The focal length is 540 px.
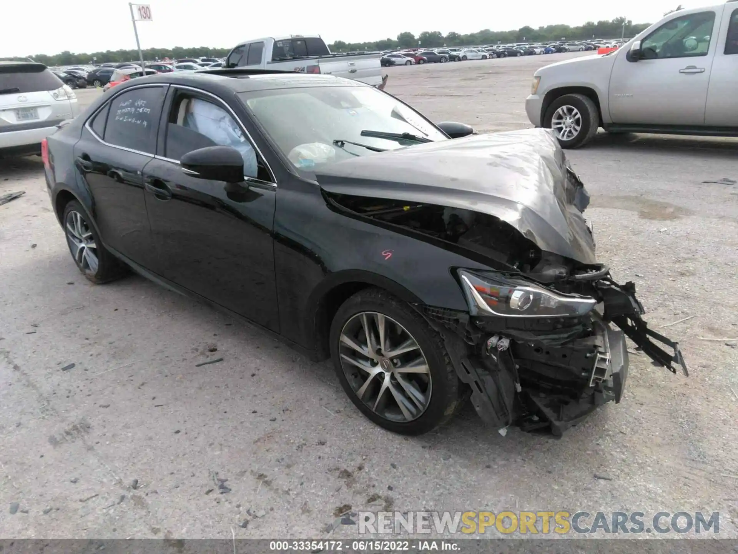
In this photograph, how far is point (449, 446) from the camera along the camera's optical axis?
2.63 m

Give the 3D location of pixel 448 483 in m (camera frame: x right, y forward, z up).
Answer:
(0.36, 2.42, -0.92)

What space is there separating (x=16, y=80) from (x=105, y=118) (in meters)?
5.88

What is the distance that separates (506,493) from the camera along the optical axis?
92.2 inches

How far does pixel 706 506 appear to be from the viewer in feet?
7.27

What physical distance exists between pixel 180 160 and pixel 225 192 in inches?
20.9

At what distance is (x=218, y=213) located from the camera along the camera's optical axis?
3.19m

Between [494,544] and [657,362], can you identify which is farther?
[657,362]

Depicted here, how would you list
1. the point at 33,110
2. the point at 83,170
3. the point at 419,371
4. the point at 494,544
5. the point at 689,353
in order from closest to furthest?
the point at 494,544
the point at 419,371
the point at 689,353
the point at 83,170
the point at 33,110

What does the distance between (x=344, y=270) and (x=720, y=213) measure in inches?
186

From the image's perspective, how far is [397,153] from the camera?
9.99 ft

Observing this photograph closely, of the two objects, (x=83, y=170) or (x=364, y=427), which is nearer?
(x=364, y=427)

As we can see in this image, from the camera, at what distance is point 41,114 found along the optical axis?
878 centimetres

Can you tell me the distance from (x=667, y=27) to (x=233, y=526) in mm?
8827

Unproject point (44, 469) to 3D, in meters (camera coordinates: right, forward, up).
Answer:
(-1.55, 2.57, -0.92)

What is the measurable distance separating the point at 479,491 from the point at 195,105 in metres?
2.81

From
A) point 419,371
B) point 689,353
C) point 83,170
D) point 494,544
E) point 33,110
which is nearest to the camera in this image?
point 494,544

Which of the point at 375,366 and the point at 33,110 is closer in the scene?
the point at 375,366

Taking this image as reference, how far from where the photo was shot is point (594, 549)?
2070mm

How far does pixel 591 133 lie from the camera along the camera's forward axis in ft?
28.6

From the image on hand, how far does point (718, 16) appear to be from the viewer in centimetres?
745

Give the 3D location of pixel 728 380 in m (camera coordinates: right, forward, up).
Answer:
(1.99, 2.98, -0.57)

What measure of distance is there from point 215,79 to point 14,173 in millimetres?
7948
